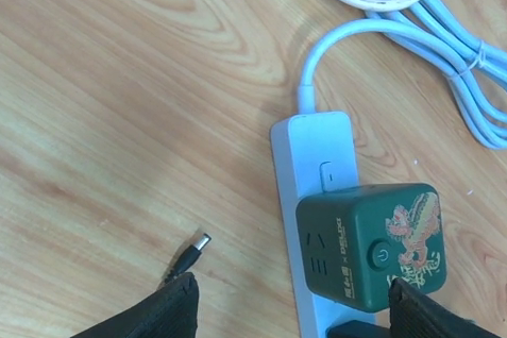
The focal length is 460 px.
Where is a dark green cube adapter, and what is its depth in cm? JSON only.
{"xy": [370, 235], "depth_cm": 21.2}
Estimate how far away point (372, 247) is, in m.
0.212
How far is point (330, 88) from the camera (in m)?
0.301
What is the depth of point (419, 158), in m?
0.342
